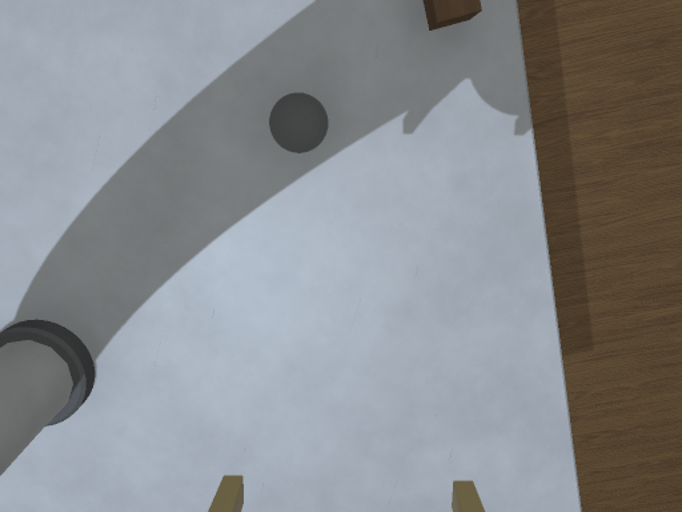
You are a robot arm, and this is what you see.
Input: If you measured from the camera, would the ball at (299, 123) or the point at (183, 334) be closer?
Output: the ball at (299, 123)
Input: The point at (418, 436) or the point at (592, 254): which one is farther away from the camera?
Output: the point at (592, 254)
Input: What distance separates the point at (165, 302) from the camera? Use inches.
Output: 18.8 in
